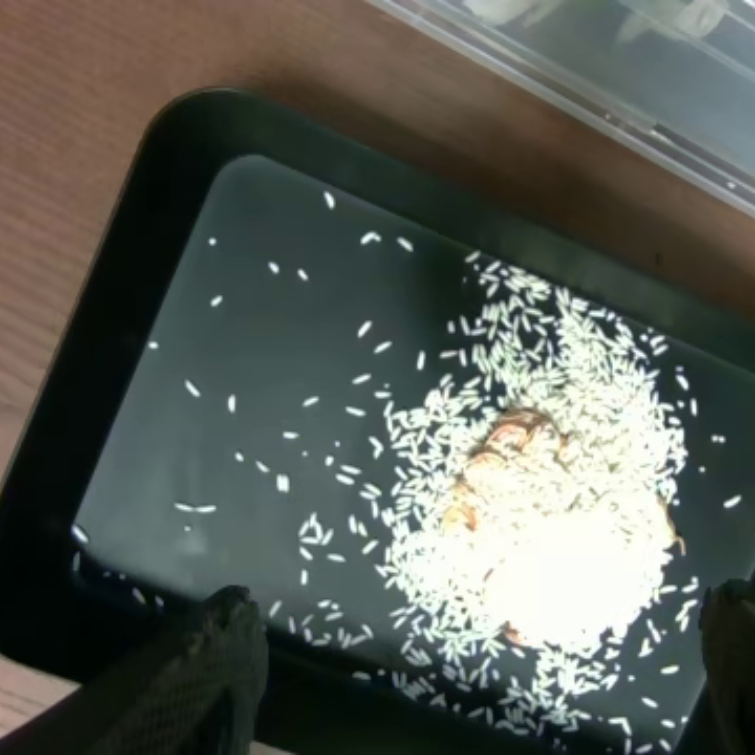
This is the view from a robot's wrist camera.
Does the black tray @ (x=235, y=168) appear on the left or right relative to the tool tip? Tell me briefly. The black tray? left.
Tell me whether the hand should shift up or down, as the wrist camera sees it, to point at the black tray. Answer in a sentence. It has to go up to point at the black tray.
Along the gripper's pointing direction, how far is the fingertip plane from the black tray? Tell me briefly. Approximately 176 mm.
